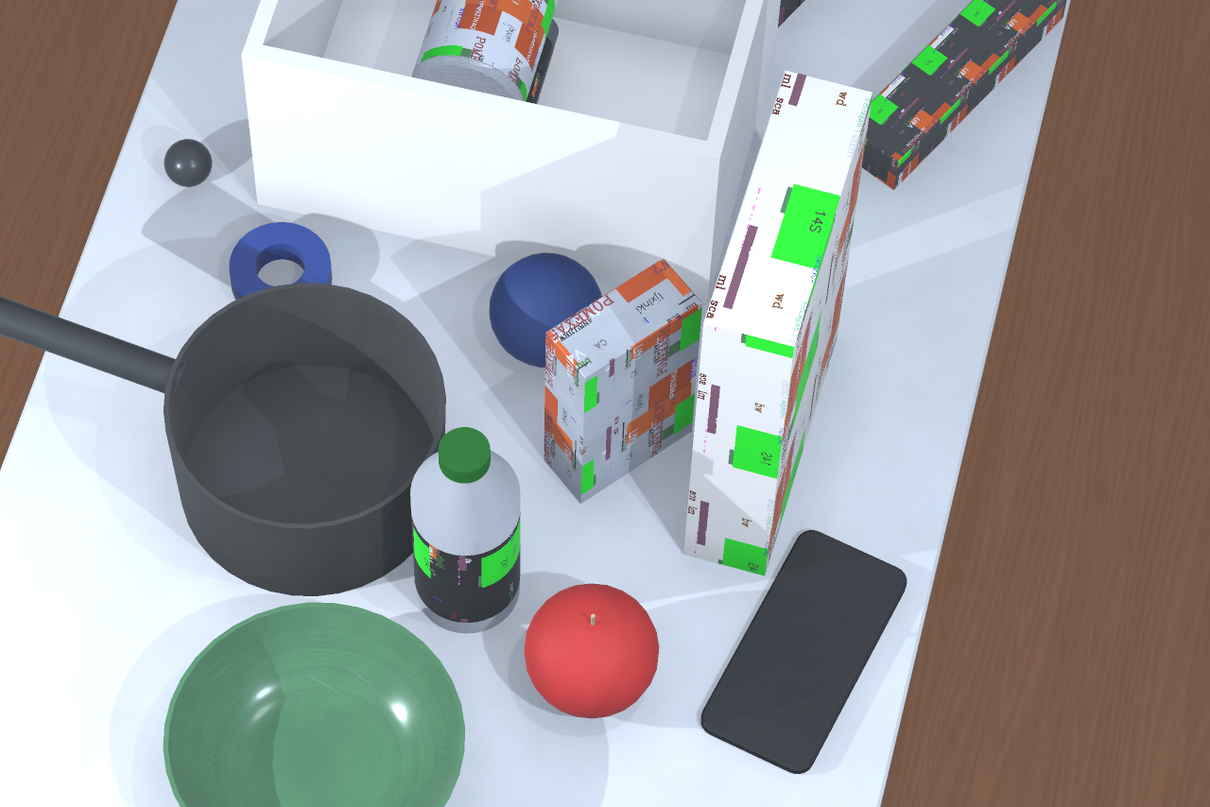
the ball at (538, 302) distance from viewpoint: 2.37m
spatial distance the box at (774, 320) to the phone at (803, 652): 0.29m
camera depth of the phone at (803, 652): 2.32m
